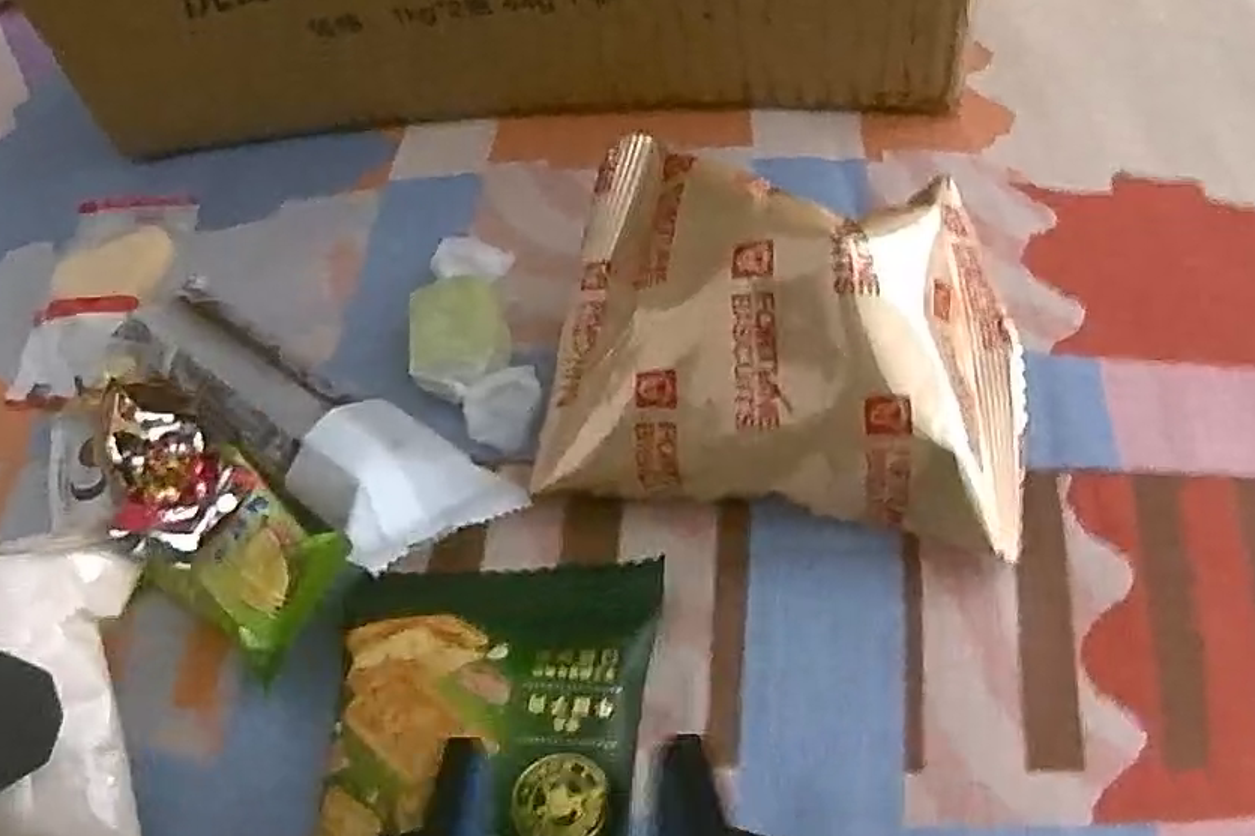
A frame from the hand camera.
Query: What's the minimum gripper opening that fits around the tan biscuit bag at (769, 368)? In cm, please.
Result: Something like 4.5 centimetres.
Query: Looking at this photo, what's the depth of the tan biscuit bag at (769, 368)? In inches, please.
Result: 5.2 inches.
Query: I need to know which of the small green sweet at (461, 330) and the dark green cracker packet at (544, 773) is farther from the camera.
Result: The small green sweet is deeper.
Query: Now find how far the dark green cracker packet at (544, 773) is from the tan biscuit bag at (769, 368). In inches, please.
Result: Roughly 2.6 inches.
